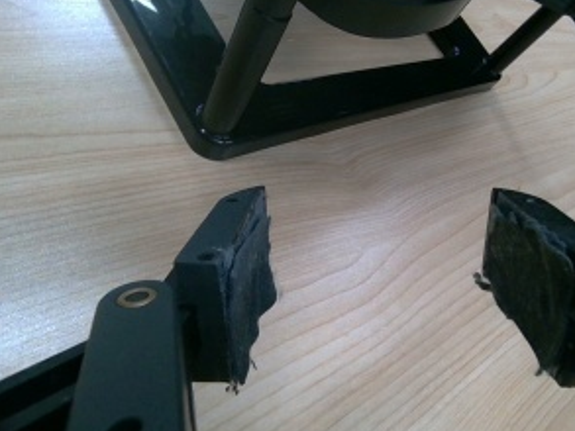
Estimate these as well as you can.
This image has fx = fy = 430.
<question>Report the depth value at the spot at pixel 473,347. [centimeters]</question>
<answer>21 cm</answer>
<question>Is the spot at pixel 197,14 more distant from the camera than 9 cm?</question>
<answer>yes</answer>
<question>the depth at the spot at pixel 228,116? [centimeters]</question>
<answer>18 cm</answer>
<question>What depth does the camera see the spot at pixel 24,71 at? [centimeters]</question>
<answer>18 cm</answer>
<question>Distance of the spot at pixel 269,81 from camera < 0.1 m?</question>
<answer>no</answer>
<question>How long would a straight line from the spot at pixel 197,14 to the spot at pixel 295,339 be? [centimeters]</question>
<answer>16 cm</answer>
